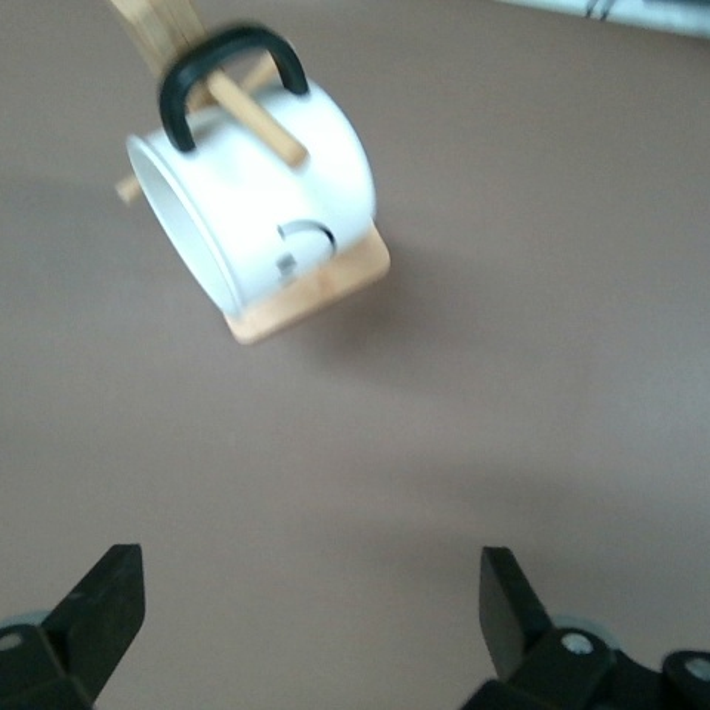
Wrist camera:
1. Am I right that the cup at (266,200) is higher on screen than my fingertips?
yes
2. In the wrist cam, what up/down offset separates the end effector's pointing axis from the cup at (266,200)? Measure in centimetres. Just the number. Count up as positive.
+12.3
